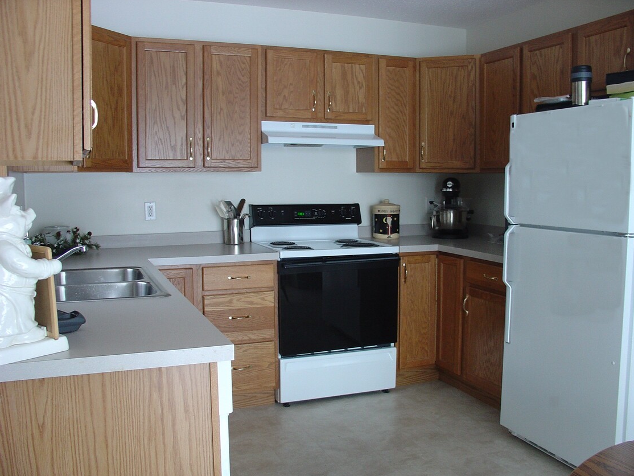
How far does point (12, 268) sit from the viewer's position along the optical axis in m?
1.27

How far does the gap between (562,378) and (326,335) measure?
136 cm

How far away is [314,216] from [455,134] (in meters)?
1.09

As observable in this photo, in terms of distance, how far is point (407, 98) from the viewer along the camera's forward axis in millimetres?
3926

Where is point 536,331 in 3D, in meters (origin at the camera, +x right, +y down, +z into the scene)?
(1.02, 0.43, 2.74)

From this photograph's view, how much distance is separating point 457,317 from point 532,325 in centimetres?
88

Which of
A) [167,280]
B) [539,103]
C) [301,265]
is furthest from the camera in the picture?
[301,265]

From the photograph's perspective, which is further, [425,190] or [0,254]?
[425,190]

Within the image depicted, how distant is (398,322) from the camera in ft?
12.2

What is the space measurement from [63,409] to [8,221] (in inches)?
18.2

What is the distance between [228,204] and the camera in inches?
147

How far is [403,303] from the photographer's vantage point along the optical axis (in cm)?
372

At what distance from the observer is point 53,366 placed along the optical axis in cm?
133

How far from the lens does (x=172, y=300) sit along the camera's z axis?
6.64ft

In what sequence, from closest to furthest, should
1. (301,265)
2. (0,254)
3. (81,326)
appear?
(0,254), (81,326), (301,265)

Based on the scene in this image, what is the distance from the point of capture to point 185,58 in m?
3.42

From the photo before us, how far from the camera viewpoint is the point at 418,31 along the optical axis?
4290 mm

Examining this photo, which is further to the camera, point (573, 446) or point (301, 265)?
point (301, 265)

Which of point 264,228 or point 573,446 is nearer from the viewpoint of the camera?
point 573,446

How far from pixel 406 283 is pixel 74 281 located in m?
1.97

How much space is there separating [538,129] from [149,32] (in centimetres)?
235

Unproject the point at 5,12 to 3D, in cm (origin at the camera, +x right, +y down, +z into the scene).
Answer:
(-64, -46, 121)

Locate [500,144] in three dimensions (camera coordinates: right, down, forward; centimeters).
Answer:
(116, -59, 371)
